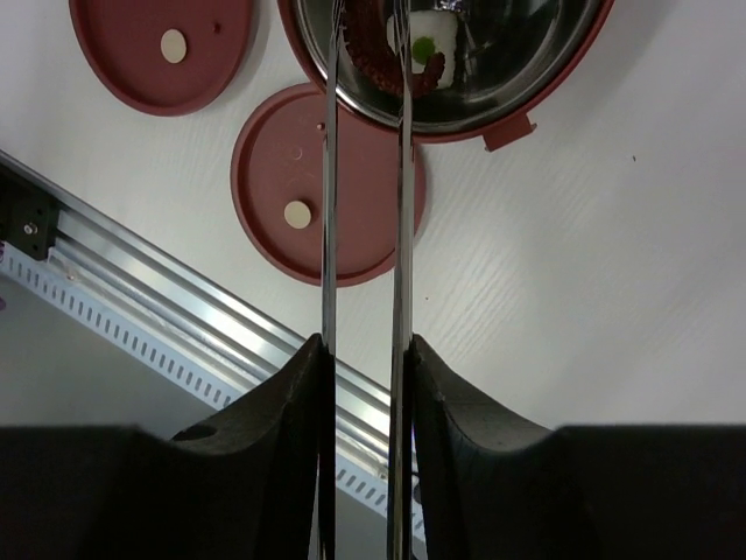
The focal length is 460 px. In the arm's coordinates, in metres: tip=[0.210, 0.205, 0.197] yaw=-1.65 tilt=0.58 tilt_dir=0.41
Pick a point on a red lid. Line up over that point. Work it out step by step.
Red lid: at (278, 154)
Spot straight below the gripper: (446, 219)
Offset right in the image ~ -0.123 m
Offset up in the image ~ 0.041 m
Image right, in the arm's axes = (cos(yaw), sin(yaw)) = (cos(-1.65), sin(-1.65)) = (-0.079, -0.997)
Image up, in the arm's axes = (-sin(yaw), cos(yaw)) = (0.997, -0.079)
Move = offset right * image right + offset up * image up = -0.123 * (-0.079, -0.997) + 0.041 * (0.997, -0.079) = (0.051, 0.119) m
Target = tip + move = (0.210, 0.205) + (0.051, 0.119) = (0.261, 0.324) m
Distance to move = sqrt(0.051**2 + 0.119**2) = 0.129 m
Lined up already (within 0.02 m)? 0.129 >= 0.02, so no
